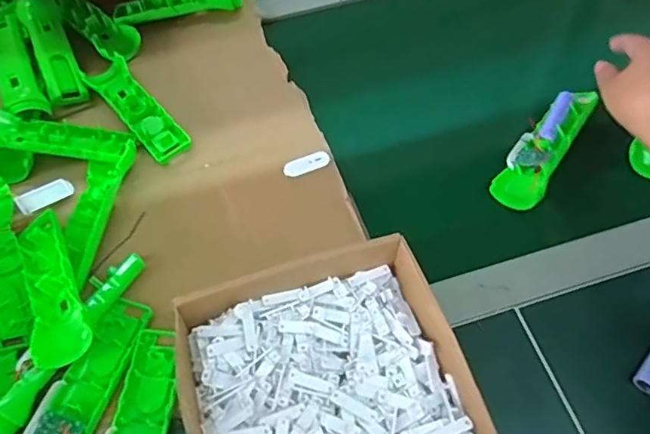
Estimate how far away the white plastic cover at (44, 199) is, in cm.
54.1
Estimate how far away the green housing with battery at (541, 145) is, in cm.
54.9
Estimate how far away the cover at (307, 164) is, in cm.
56.7
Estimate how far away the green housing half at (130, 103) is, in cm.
61.1
